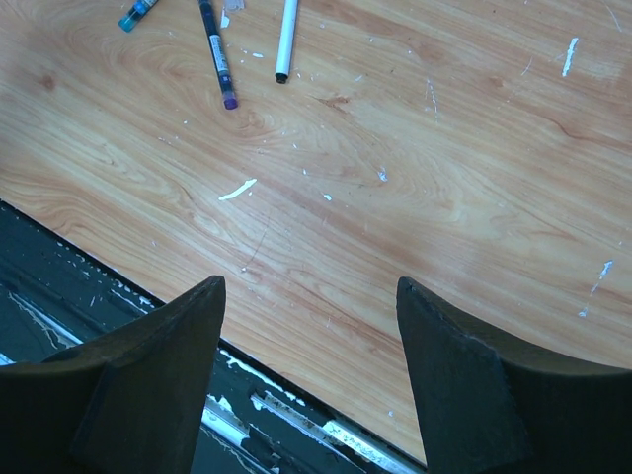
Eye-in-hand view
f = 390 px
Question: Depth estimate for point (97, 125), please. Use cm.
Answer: Looks like 32.9 cm.

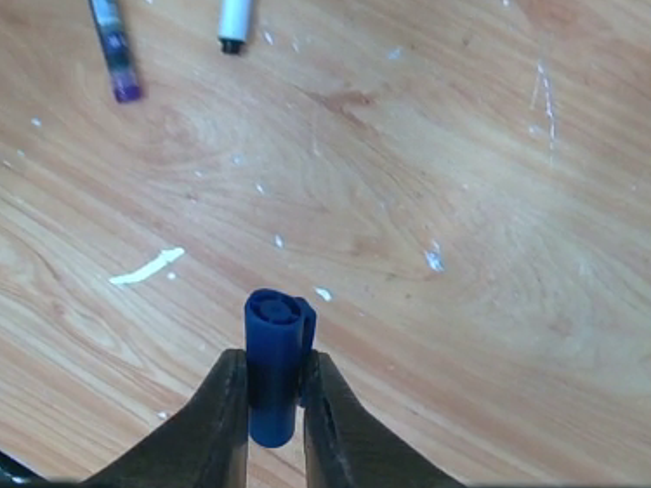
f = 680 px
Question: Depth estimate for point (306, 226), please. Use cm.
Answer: Looks like 25.5 cm.

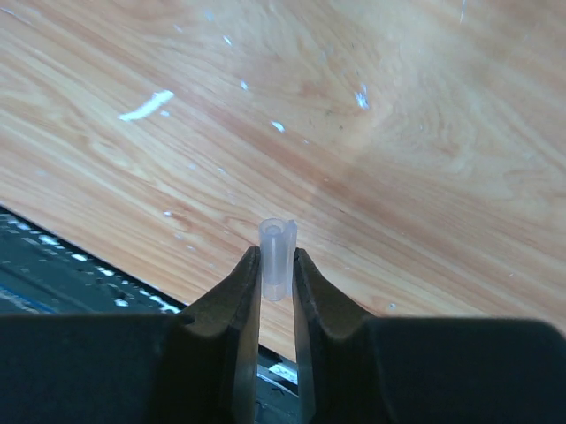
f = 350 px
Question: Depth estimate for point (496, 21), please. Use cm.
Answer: Looks like 14.5 cm.

